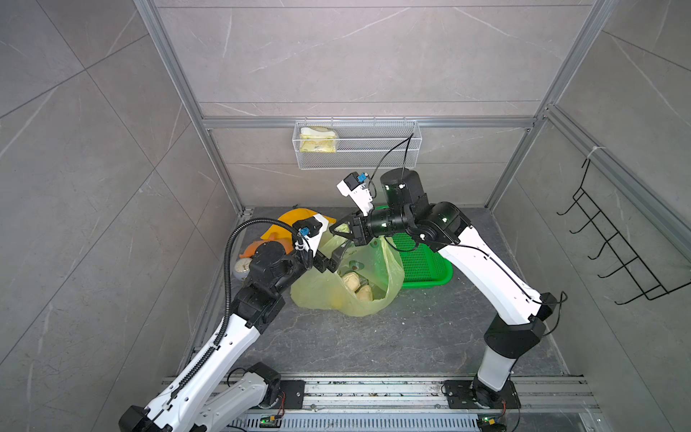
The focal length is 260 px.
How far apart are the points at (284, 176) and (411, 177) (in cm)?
79.4
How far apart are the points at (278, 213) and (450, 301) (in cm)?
80.6
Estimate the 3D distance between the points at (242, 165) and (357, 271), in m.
0.656
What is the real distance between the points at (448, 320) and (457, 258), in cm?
52.9
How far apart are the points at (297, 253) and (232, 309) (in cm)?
16.0
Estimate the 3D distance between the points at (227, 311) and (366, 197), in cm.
34.1
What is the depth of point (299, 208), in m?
1.210
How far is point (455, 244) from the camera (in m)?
0.445
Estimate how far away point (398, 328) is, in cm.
87.9
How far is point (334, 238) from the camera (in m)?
0.614
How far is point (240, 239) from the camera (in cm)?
115.2
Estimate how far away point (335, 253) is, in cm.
57.6
